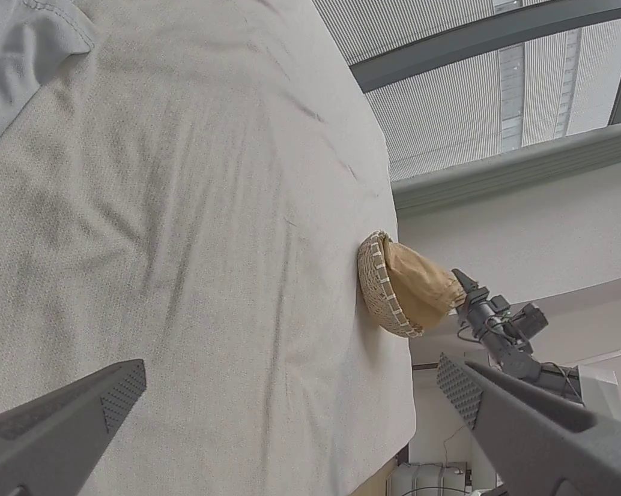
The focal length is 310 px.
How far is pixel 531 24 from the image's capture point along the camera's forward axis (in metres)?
0.979

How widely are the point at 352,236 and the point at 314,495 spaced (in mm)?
526

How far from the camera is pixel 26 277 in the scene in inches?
5.83

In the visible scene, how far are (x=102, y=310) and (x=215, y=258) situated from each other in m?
0.137

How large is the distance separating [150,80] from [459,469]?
2.692 metres

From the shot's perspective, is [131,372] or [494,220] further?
[494,220]

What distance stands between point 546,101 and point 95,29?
6.718 ft

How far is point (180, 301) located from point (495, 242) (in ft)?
6.823

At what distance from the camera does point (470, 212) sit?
198.7 cm

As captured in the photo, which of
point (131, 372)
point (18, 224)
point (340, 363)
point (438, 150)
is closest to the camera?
point (131, 372)

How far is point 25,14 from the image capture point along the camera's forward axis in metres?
0.125

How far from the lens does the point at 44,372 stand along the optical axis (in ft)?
0.489

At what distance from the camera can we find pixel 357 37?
122.0cm

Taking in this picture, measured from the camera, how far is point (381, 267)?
65.8 cm

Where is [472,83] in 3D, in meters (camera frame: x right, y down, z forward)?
(0.832, -0.799, 1.331)

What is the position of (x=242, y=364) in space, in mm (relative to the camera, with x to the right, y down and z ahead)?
(-72, 129, 329)

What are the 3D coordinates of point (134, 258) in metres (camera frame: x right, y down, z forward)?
(-0.142, 0.011, 0.230)

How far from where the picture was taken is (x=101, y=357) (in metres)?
0.188

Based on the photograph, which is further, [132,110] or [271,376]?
[271,376]

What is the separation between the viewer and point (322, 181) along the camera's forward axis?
62.4cm

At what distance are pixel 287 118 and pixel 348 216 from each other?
0.951 ft

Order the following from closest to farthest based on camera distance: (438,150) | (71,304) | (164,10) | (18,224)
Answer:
1. (18,224)
2. (71,304)
3. (164,10)
4. (438,150)

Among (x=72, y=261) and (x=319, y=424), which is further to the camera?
(x=319, y=424)
